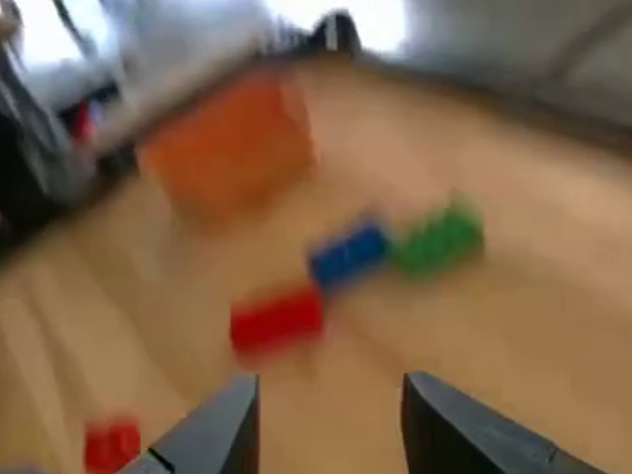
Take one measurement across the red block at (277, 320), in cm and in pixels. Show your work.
Actual size ≈ 6.6 cm
Edges: (231, 333), (321, 308)
Apparent size = √((321 - 231)² + (333 - 308)²) = 93 px
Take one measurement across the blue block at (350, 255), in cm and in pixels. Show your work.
Actual size ≈ 5.9 cm
Edges: (314, 277), (385, 235)
Apparent size = √((385 - 314)² + (277 - 235)²) = 82 px
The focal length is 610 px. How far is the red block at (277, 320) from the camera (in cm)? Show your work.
Distance = focal length · actual size / apparent size = 610 · 6.6 / 93 = 43.3 cm
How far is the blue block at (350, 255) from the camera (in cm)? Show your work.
Distance = focal length · actual size / apparent size = 610 · 5.9 / 82 = 43.9 cm
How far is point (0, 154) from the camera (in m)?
0.579
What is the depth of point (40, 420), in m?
0.457
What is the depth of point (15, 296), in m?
0.584
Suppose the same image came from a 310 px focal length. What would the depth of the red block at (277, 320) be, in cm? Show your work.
Distance = focal length · actual size / apparent size = 310 · 6.6 / 93 = 22.0 cm
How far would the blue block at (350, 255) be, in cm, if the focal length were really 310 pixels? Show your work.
Distance = focal length · actual size / apparent size = 310 · 5.9 / 82 = 22.3 cm
